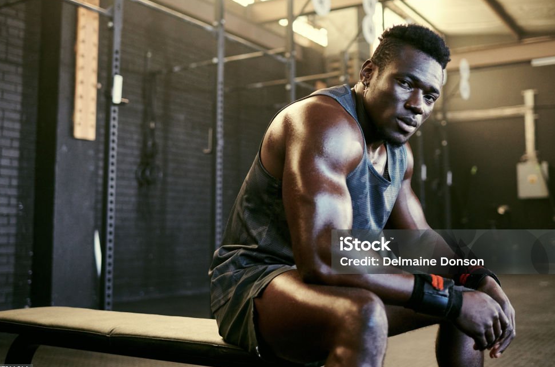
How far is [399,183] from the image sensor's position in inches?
62.8

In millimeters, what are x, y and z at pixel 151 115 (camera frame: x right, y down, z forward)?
(-1288, -693, 5521)

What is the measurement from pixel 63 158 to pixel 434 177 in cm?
720

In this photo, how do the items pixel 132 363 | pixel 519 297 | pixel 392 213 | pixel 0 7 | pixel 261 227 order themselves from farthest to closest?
pixel 519 297
pixel 0 7
pixel 132 363
pixel 392 213
pixel 261 227

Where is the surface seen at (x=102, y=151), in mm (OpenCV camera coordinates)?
(-1610, -295, 4981)

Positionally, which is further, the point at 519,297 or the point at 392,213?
the point at 519,297

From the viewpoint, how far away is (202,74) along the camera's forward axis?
20.5 feet

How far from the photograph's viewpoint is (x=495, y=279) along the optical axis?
147cm

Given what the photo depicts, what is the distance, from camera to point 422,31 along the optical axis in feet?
4.64

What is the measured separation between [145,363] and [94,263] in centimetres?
195

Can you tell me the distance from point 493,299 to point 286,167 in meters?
0.58

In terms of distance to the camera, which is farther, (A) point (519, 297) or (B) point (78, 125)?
(A) point (519, 297)

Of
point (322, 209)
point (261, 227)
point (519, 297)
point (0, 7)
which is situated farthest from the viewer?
point (519, 297)

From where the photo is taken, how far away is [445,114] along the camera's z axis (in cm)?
960

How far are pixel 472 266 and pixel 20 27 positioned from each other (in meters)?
4.14

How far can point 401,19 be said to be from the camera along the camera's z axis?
29.2ft

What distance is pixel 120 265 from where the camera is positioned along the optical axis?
5126mm

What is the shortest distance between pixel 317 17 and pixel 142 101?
3856 millimetres

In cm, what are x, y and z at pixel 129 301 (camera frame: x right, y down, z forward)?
(-141, 113, 515)

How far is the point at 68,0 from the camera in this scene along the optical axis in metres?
3.48

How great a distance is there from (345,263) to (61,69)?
3771 millimetres

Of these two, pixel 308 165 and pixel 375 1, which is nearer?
pixel 308 165

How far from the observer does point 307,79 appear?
7091 mm
